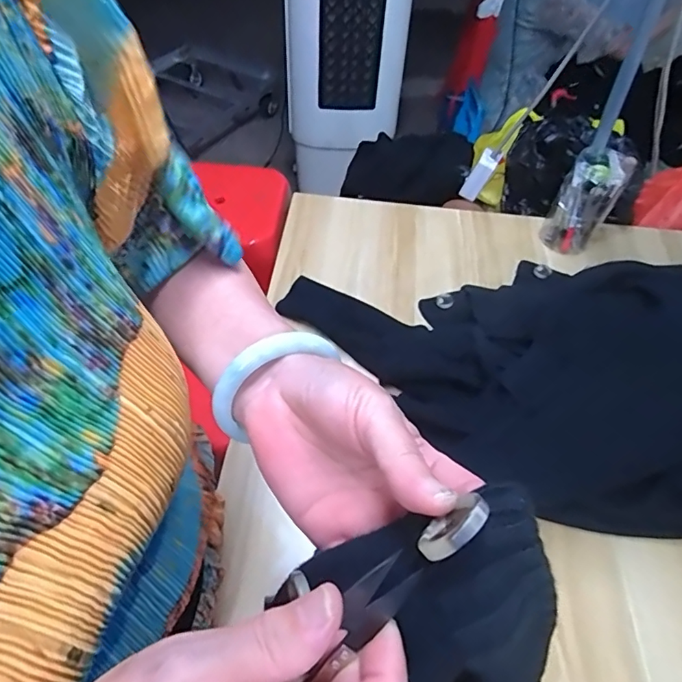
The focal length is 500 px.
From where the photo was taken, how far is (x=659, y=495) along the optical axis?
513 millimetres

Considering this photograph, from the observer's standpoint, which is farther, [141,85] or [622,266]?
[622,266]

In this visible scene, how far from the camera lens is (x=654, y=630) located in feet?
1.641

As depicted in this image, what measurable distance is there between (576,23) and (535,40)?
13.1cm

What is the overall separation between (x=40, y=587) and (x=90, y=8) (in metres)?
0.231

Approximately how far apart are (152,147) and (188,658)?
0.712 ft

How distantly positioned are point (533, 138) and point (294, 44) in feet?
3.140

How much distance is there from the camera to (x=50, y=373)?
182 millimetres

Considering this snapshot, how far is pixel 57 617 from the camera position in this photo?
0.562ft

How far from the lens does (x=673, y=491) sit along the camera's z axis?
0.507 metres

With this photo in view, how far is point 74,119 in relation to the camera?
20.6cm

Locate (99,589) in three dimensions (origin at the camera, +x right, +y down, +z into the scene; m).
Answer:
(-0.092, 0.095, 0.186)

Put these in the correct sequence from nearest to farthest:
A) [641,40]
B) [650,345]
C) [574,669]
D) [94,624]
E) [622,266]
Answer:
[94,624]
[574,669]
[650,345]
[622,266]
[641,40]

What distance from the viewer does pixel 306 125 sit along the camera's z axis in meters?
1.641

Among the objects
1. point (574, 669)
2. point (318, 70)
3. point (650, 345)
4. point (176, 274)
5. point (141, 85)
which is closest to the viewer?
point (141, 85)

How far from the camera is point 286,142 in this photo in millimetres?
2160

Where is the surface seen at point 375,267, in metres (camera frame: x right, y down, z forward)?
(0.057, -0.121, 0.823)

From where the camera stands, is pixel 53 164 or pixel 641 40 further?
pixel 641 40

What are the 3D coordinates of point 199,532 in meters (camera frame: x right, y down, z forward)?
(-0.104, 0.140, 0.359)

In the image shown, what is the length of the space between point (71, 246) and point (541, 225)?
2.770 ft

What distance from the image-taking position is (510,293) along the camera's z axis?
71.4cm

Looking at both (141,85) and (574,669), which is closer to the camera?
(141,85)

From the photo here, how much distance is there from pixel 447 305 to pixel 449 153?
0.657 m
